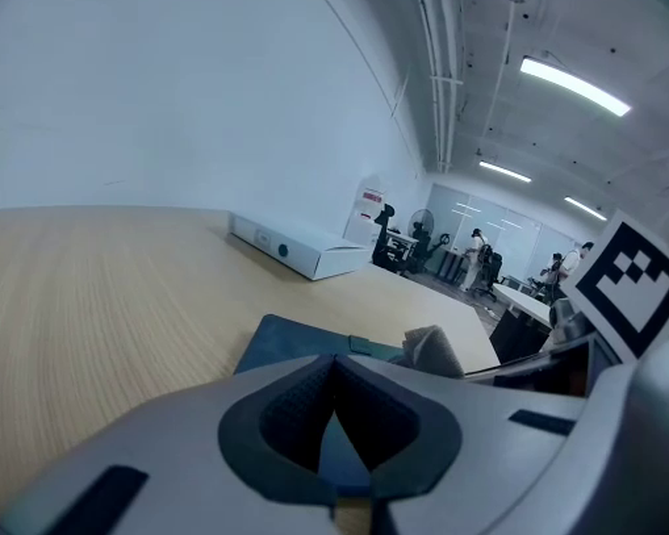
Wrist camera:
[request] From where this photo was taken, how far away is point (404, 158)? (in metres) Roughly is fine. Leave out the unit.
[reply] 2.89
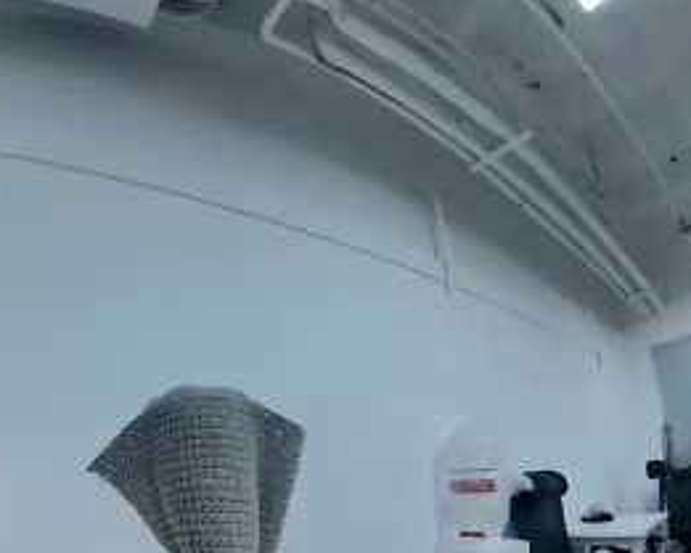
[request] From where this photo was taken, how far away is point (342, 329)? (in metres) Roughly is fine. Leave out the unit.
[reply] 1.76
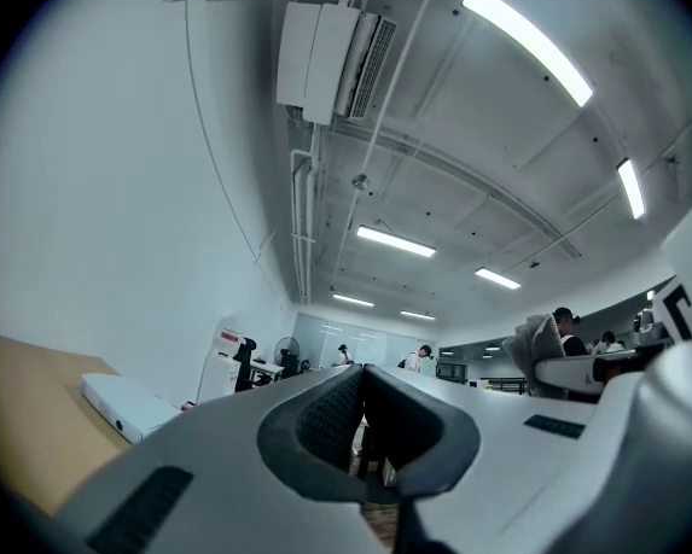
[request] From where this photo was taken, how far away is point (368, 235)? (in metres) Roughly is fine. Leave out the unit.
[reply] 2.71
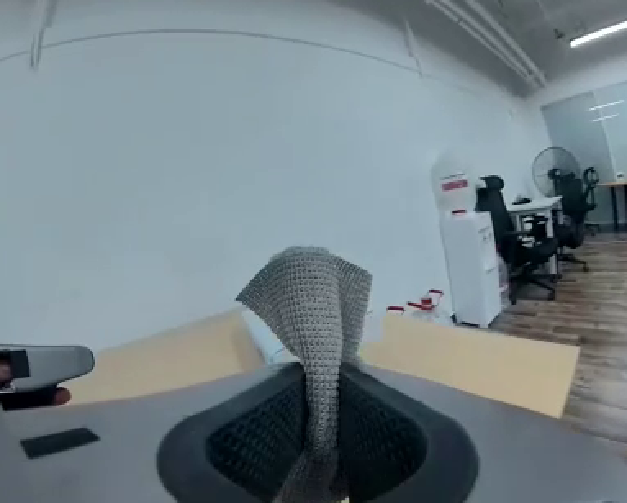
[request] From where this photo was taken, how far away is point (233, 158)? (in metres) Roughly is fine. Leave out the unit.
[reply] 1.12
